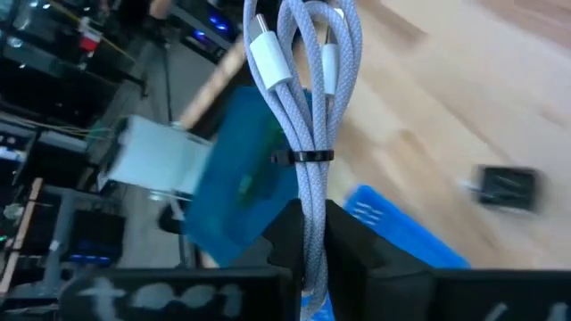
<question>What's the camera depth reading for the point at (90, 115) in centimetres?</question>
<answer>That's 426 cm.</answer>
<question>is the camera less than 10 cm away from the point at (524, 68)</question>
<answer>no</answer>
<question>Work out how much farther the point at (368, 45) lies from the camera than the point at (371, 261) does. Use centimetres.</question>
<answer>About 34 cm further away.</answer>
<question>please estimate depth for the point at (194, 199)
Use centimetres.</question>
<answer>That's 47 cm.</answer>
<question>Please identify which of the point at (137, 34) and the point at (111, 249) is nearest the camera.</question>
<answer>The point at (111, 249) is nearer the lens.</answer>
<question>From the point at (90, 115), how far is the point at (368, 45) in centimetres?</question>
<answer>Close to 494 cm.</answer>
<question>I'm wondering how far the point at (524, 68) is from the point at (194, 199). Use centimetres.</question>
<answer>Approximately 45 cm.</answer>
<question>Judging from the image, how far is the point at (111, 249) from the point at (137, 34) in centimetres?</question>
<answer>I get 273 cm.</answer>
